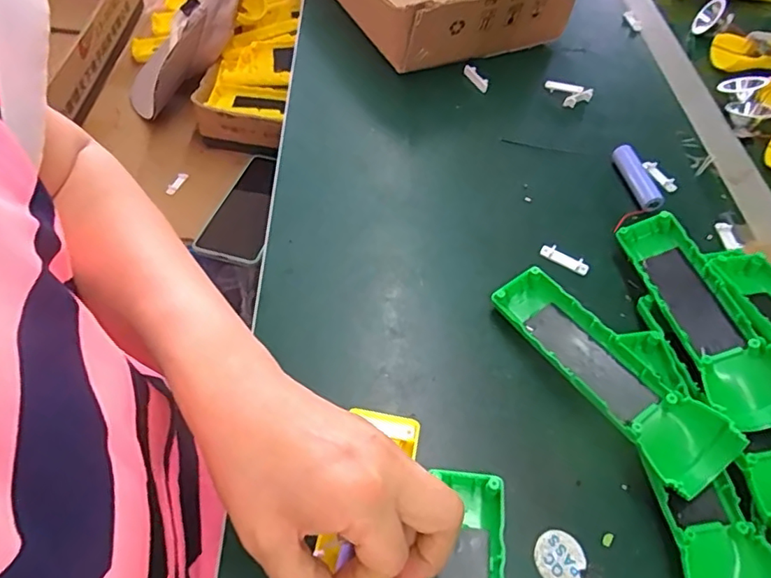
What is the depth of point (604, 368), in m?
0.325
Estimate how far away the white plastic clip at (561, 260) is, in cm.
42.2
